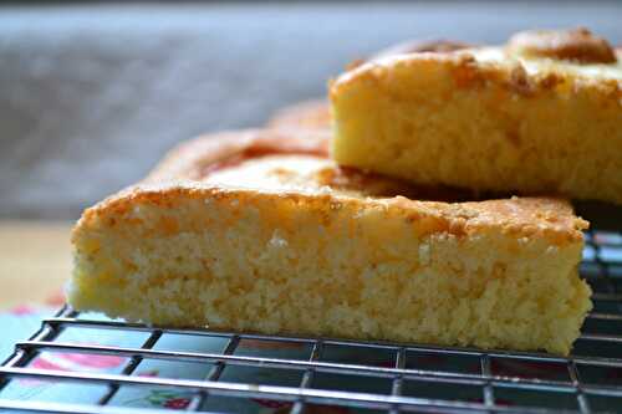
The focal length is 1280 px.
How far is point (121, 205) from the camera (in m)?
0.23
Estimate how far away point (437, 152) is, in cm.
26.8
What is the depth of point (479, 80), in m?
0.26
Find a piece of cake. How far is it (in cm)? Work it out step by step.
Pixel: (327, 250)
Opposite edges: (77, 228), (585, 284)
Apparent span = sqrt((585 - 77)**2 + (284 - 228)**2) = 511 px
Physical span ~ 9.3 cm
Depth = focal length * physical span / apparent span = 1280 * 9.3 / 511 = 23.3 cm
